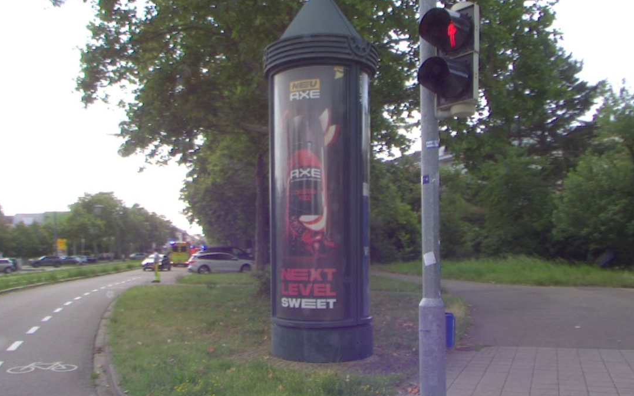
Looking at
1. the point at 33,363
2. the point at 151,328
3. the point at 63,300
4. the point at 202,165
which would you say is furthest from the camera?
the point at 202,165

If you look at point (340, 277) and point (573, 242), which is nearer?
point (340, 277)

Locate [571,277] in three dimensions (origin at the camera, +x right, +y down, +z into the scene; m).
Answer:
(10.30, 3.14, 23.88)

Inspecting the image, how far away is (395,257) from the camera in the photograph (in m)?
41.2

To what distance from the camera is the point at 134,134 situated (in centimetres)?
1946

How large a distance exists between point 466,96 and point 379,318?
9.54 meters

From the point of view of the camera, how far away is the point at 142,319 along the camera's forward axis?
1150 centimetres

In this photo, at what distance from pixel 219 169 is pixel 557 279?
20.0 m

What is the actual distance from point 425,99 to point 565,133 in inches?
1587

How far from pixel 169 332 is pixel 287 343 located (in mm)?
3152

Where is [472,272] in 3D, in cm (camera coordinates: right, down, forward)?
(703, 329, 2656)

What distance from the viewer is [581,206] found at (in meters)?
29.1

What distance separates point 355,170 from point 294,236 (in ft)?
4.05

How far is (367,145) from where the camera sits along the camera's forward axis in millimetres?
8531

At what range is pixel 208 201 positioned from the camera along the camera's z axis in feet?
119

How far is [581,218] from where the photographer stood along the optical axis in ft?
94.9

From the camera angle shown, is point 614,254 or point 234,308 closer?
point 234,308

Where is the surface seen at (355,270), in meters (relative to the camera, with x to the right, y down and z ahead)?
(0.53, 0.97, 8.06)

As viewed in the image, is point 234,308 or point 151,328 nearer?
point 151,328

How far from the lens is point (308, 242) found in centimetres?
807

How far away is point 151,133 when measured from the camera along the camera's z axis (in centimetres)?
1812

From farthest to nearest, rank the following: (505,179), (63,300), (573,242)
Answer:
(505,179)
(573,242)
(63,300)

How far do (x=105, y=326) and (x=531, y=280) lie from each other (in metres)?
17.8
